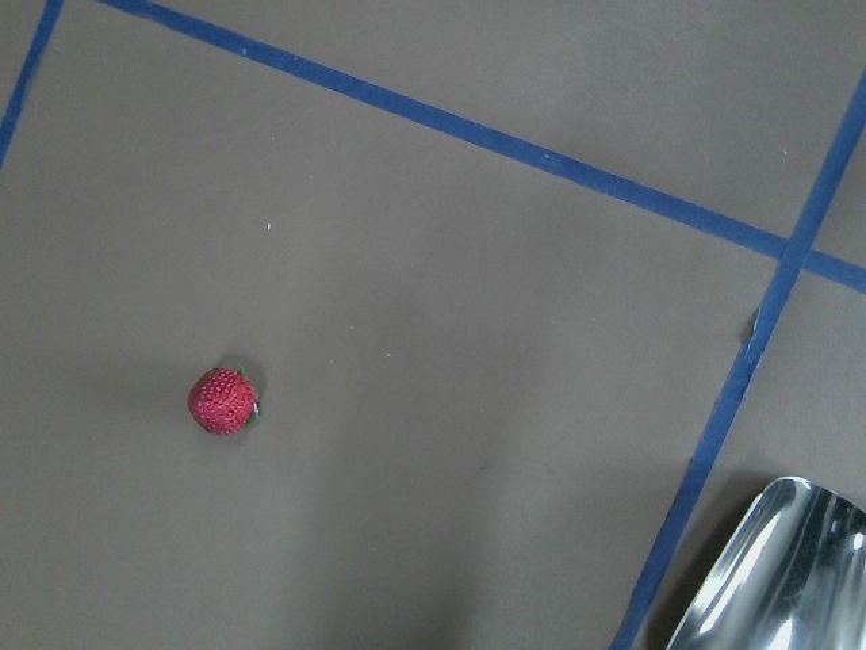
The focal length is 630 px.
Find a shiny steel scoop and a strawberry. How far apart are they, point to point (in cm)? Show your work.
Shiny steel scoop: at (782, 588), depth: about 27.7 cm
Strawberry: at (223, 400), depth: about 29.8 cm
Offset across the image: about 26.7 cm
Depth offset = 29.8 - 27.7 = 2.1 cm
Distance = sqrt(offset across the image^2 + depth offset^2) = sqrt(26.7^2 + 2.1^2) = 26.8 cm
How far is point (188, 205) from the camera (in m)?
0.325
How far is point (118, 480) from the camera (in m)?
0.332
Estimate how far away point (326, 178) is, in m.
0.315
